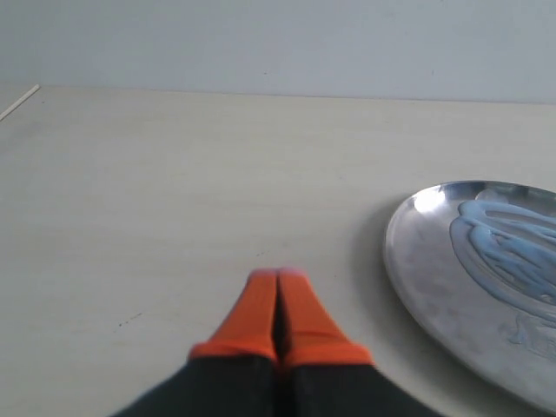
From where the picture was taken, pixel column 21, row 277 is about 33 centimetres away.
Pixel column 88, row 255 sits 36 centimetres from the camera.
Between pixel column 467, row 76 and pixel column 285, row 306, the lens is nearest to pixel column 285, row 306.
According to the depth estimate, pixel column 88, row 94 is 61 centimetres from the camera.
